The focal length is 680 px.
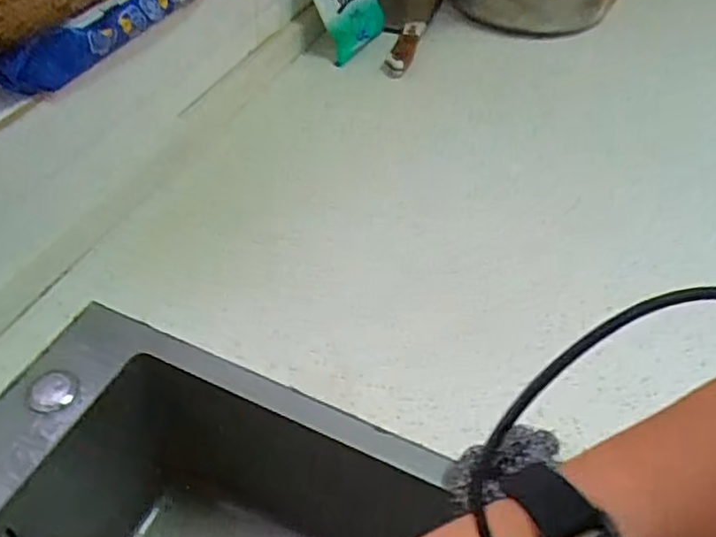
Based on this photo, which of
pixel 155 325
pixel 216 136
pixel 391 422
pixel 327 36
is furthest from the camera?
pixel 327 36

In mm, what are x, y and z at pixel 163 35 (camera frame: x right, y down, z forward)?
(-179, -214, 610)

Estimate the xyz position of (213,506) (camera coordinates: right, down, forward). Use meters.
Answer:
(-0.135, 0.222, 0.644)

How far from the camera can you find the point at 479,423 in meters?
0.525

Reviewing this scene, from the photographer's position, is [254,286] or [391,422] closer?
[391,422]

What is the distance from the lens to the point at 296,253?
0.641 m

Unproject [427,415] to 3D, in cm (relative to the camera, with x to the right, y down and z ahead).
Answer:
(5.4, 11.3, 52.7)

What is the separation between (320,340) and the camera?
0.568 m

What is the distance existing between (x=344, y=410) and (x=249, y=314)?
0.121m

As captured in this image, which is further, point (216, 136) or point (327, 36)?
point (327, 36)

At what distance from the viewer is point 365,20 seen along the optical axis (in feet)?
2.820

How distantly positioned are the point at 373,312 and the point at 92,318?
239 mm

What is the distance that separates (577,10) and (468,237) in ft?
1.518

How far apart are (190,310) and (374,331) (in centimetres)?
16.1

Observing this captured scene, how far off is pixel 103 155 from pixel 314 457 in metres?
0.322

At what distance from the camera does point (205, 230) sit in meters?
0.666

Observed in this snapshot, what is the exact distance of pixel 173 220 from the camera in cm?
66.1

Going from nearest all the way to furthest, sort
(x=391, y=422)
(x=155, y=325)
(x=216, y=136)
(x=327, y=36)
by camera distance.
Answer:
1. (x=391, y=422)
2. (x=155, y=325)
3. (x=216, y=136)
4. (x=327, y=36)

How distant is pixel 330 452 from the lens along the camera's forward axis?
0.521 meters

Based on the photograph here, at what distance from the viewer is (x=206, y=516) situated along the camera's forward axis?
641mm

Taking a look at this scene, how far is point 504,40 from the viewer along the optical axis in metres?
0.910

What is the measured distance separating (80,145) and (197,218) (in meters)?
0.138
